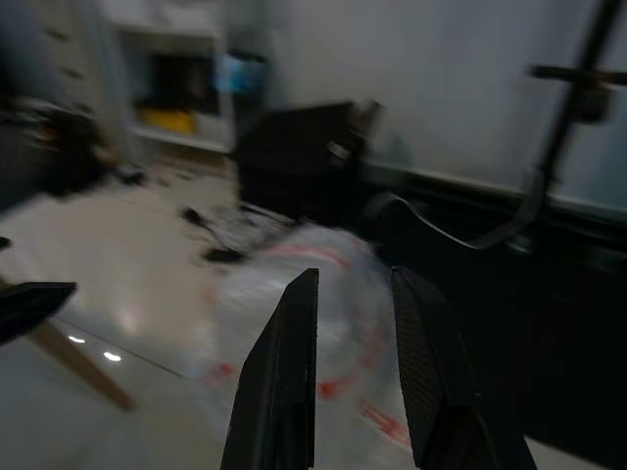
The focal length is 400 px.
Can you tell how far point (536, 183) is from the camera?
Its depth is about 121.2 centimetres.
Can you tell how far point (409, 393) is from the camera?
Its depth is about 8.7 centimetres.
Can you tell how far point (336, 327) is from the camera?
Its depth is about 74.5 centimetres.
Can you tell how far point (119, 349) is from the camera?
Its depth is about 105.6 centimetres.
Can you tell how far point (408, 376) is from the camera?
Its depth is about 8.7 centimetres.
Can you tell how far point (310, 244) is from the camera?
Its depth is about 92.7 centimetres.
